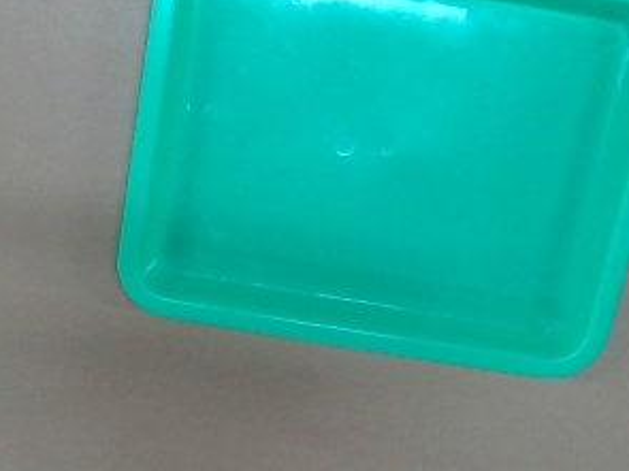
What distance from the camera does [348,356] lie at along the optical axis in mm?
597

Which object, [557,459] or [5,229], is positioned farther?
[557,459]

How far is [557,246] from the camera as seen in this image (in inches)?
23.30

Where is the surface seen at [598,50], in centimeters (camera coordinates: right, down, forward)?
(18.5, -12.3, 56.5)

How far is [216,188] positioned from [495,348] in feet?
0.72

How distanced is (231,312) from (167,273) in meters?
0.05

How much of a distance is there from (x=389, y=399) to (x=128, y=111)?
0.28 m

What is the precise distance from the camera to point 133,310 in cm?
57.6

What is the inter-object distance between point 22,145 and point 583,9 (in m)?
0.38

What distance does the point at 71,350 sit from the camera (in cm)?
57.8

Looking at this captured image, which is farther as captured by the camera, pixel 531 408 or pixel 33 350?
pixel 531 408

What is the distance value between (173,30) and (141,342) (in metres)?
0.22

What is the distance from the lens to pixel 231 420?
0.60 meters

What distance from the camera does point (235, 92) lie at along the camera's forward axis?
0.55m

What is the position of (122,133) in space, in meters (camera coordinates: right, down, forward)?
(-0.131, -0.069, 0.549)

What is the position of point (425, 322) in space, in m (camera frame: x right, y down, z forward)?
(0.075, 0.060, 0.585)

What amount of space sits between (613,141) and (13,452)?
475 mm

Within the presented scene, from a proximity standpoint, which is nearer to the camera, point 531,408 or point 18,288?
point 18,288

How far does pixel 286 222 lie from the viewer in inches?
22.49

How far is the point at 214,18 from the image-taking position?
0.54 metres

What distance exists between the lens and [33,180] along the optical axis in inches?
21.65
